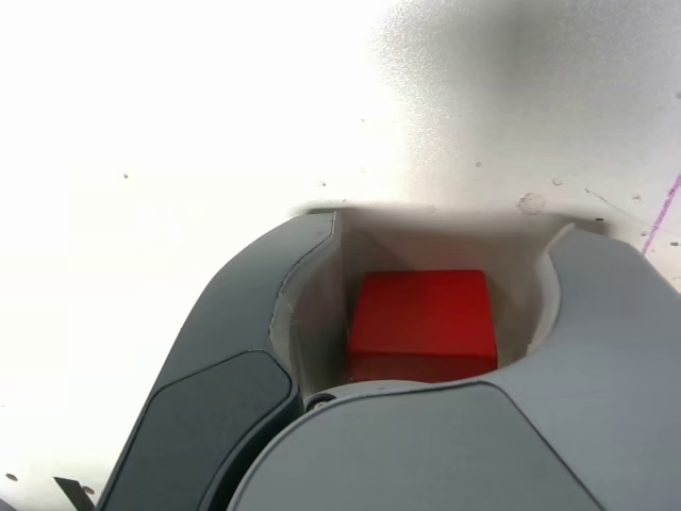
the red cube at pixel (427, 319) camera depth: 0.120 m
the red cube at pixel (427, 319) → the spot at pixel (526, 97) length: 0.065 m
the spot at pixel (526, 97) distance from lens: 0.107 m
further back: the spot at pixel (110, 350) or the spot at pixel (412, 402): The spot at pixel (110, 350)
